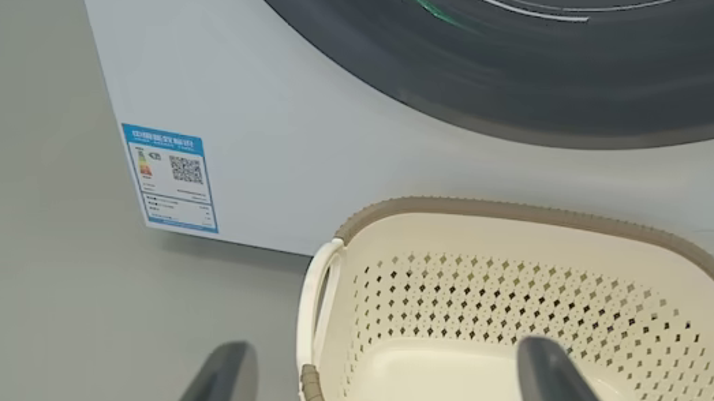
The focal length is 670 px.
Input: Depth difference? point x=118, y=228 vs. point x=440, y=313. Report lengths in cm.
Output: 10.1 cm
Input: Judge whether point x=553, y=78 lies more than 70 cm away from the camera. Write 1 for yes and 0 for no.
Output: 0
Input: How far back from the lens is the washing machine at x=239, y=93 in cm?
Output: 47.7 cm
